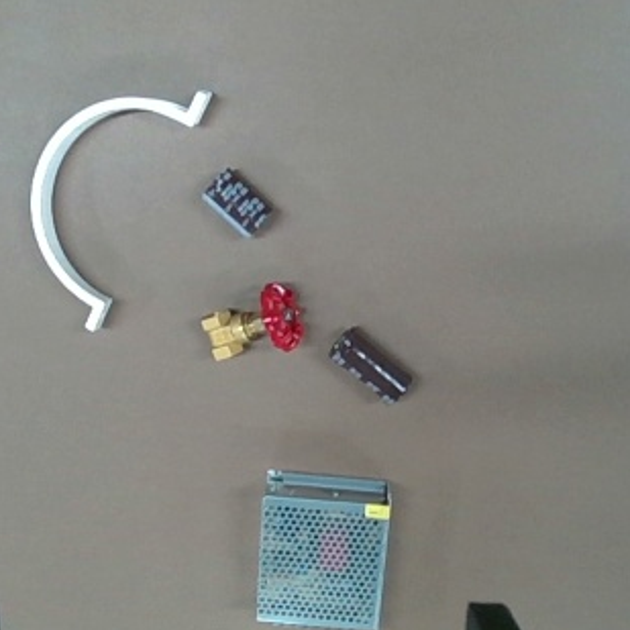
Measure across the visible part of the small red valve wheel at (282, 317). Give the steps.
Real span ≈ 4.8 cm
Edges: (282, 284), (282, 349)
Span in pixels = 349 − 284 = 65 px
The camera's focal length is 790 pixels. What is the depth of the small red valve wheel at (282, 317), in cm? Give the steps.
Distance from the camera = focal length × real span / span in pixels = 790 × 4.8 / 65 = 58.3 cm
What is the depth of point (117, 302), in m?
0.63
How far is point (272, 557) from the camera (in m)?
0.63
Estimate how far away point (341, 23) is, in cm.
56.9
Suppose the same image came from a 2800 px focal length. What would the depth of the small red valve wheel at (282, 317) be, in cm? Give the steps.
Distance from the camera = focal length × real span / span in pixels = 2800 × 4.8 / 65 = 206.8 cm
